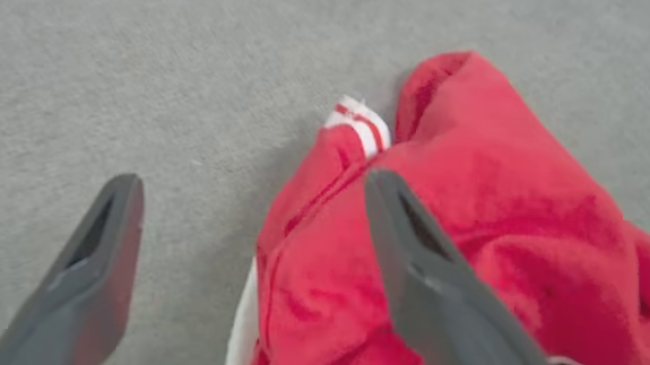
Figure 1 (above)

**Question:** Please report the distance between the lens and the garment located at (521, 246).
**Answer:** Roughly 18 cm

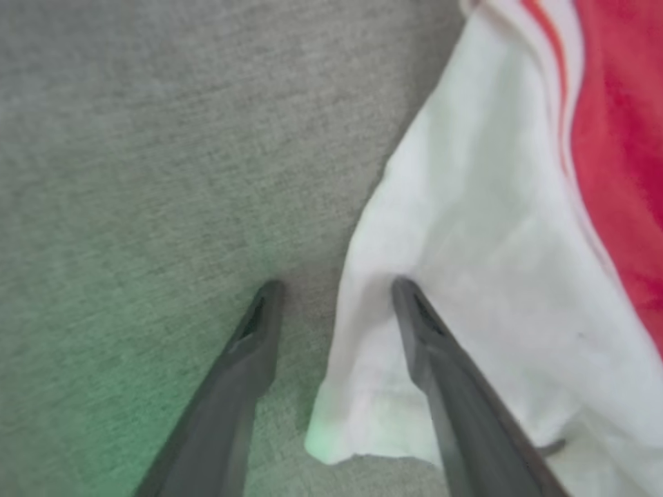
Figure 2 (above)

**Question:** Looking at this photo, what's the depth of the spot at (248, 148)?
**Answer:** Roughly 8 cm

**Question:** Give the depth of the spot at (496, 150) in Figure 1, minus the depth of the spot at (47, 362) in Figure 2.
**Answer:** 12 cm

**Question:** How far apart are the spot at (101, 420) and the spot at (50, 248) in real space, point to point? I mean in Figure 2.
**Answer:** Roughly 4 cm

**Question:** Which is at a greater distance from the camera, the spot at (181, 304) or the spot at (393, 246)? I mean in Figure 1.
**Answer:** The spot at (181, 304)

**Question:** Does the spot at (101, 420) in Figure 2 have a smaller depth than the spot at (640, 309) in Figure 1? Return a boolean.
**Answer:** True

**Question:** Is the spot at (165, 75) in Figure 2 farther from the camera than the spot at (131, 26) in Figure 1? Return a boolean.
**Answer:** False

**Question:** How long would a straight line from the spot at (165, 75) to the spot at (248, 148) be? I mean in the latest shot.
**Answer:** Roughly 2 cm

